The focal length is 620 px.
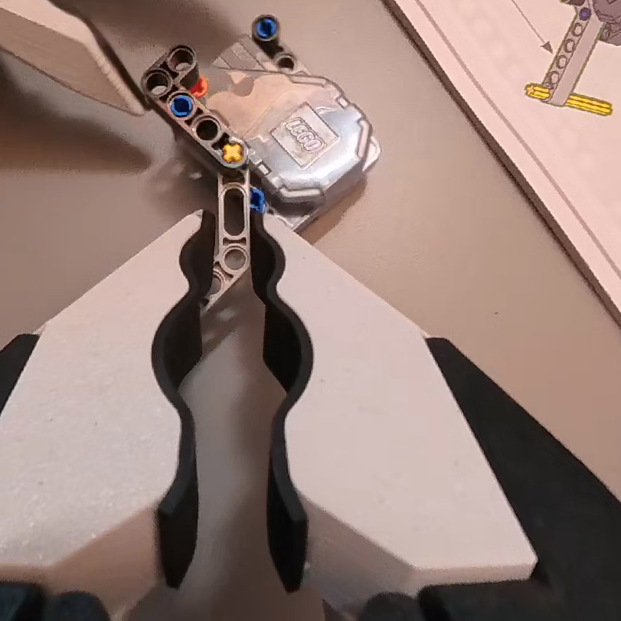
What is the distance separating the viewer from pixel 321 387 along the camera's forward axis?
0.285ft

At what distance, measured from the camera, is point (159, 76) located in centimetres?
13.8

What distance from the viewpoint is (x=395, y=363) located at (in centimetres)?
9.2

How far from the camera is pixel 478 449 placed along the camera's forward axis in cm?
8.1

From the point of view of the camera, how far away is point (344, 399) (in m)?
0.09
